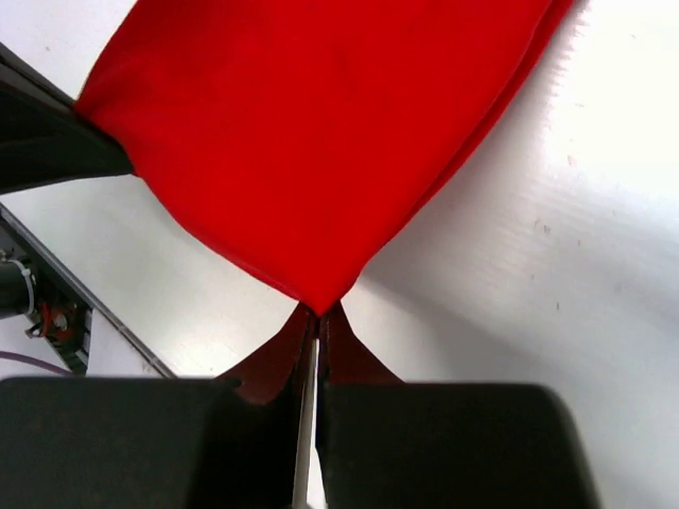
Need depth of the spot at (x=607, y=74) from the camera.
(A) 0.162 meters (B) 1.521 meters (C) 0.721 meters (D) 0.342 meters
A
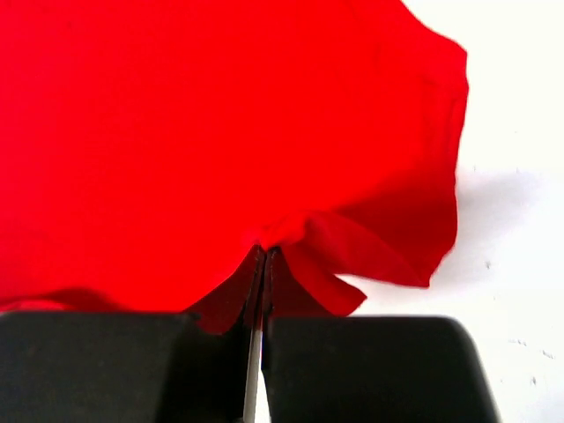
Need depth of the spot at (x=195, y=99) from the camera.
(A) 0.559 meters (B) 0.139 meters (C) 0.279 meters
C
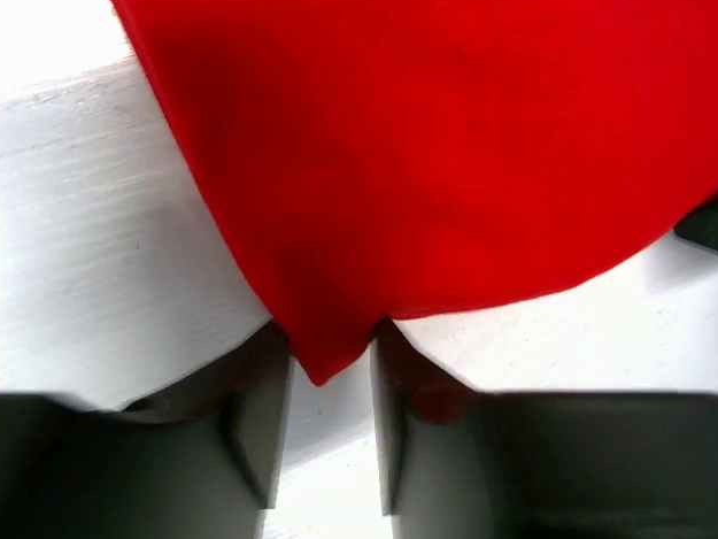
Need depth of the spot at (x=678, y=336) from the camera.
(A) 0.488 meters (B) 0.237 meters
B
